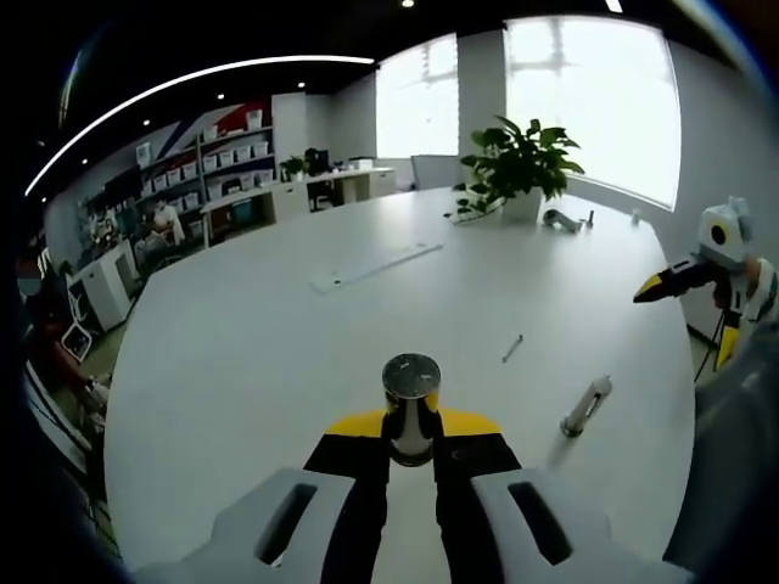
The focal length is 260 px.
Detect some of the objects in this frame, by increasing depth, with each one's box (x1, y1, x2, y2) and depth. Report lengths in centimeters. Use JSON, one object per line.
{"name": "green potted plant", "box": [454, 116, 584, 221], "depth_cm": 70.0}
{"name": "white desk", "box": [201, 168, 396, 248], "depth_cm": 236.7}
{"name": "green potted plant", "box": [280, 156, 307, 181], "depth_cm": 263.2}
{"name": "white storage bin", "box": [202, 155, 218, 173], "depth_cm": 301.5}
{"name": "white storage bin", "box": [246, 109, 263, 131], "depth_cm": 315.3}
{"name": "white storage bin", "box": [219, 148, 234, 168], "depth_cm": 316.9}
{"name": "white storage bin", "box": [207, 182, 223, 201], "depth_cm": 334.1}
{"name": "white storage bin", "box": [252, 141, 269, 158], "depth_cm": 354.3}
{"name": "white storage bin", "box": [257, 169, 274, 185], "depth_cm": 384.9}

